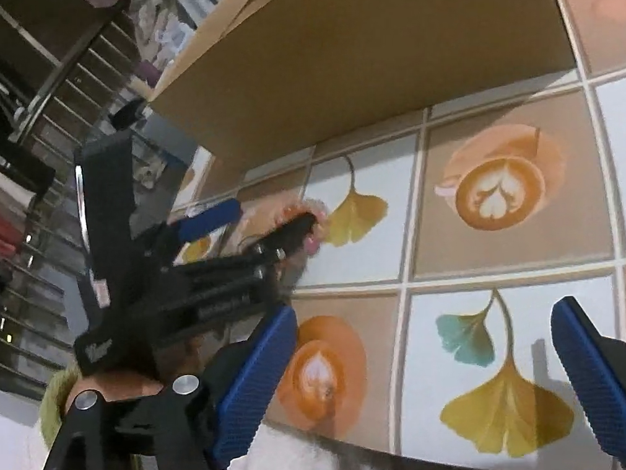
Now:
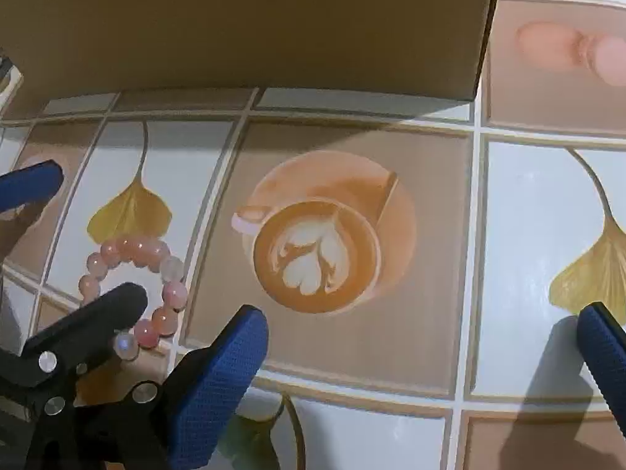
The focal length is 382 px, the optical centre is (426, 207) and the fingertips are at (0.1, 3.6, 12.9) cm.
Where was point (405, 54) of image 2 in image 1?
[517, 51]
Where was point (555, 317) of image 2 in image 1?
out of view
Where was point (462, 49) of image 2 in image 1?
[552, 36]
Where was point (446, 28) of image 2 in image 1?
[532, 25]
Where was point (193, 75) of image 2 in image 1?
[375, 113]
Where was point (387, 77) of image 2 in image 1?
[513, 70]
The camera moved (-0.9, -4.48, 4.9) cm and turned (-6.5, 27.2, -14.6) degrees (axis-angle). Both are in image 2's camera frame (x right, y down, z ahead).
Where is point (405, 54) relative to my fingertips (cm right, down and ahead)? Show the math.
Same point in image 1: (517, 51)
Lens distortion: too large to triangulate
Depth by eye ≈ 12.8 cm
Right of the camera ≈ -0.7 cm
Down from the camera ≈ -5.4 cm
From the fingertips = (right, down, depth) − fingertips = (-0.7, -5.4, 12.8) − (0.1, 3.6, 12.9) = (-0.8, -9.0, -0.1) cm
Between the fingers? no
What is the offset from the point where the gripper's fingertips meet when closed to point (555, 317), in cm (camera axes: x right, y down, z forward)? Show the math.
Same point in image 1: out of view, so can't triangulate
Depth by eye ≈ 11.2 cm
Right of the camera ≈ 4.1 cm
Down from the camera ≈ 3.4 cm
From the fingertips = (right, down, depth) − fingertips = (4.1, 3.4, 11.2) − (0.1, 3.6, 12.9) = (4.0, -0.2, -1.7) cm
Between the fingers? maybe
